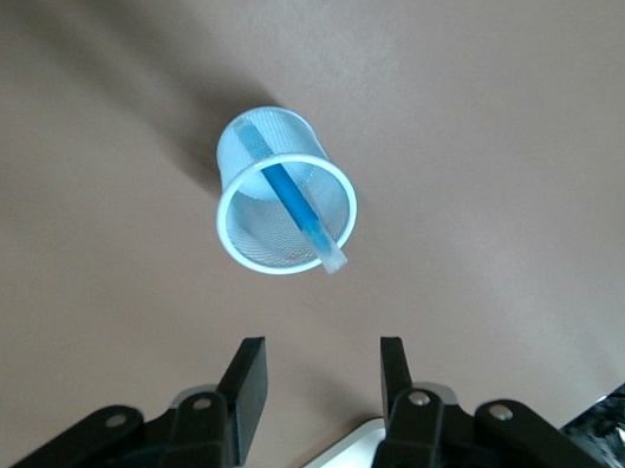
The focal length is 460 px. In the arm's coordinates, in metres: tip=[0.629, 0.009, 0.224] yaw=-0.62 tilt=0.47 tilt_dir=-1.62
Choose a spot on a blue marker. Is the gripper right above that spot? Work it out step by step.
Blue marker: at (288, 192)
Going straight down, the gripper lands at: (265, 164)
Gap right in the image ≈ 0.012 m
Gap up in the image ≈ -0.015 m
Image right, in the arm's axes = (cos(yaw), sin(yaw)) = (cos(-0.62), sin(-0.62)) = (0.814, -0.581)
Image up, in the arm's axes = (-sin(yaw), cos(yaw)) = (0.581, 0.814)
Move = gap right × image right + gap up × image up = 0.012 × (0.814, -0.581) + (-0.015) × (0.581, 0.814) = (0.001, -0.019) m
Goal = tip + move = (0.629, 0.009) + (0.001, -0.019) = (0.630, -0.010) m
Length of the move = √(0.001² + (-0.019)²) = 0.019 m
Lined up (within 0.02 m)? 0.019 < 0.02, so yes
